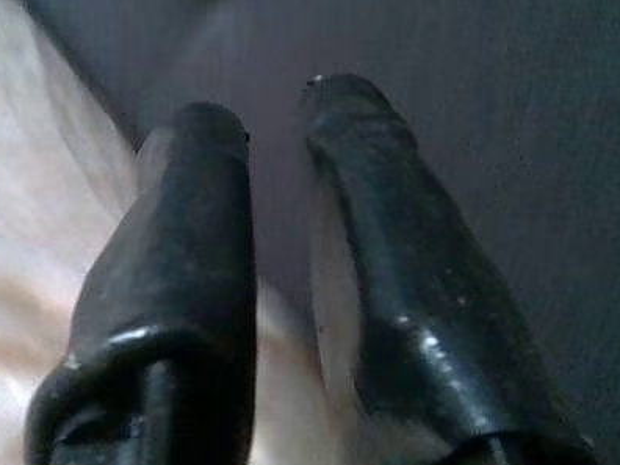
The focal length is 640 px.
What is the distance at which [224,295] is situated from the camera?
0.061 m

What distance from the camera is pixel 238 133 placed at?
8.2cm

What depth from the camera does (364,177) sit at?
0.227ft

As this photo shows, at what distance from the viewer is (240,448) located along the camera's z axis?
2.85 inches

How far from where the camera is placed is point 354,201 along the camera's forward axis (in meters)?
0.068

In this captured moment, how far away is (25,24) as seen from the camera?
11.13 inches

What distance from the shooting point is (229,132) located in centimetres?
8.0
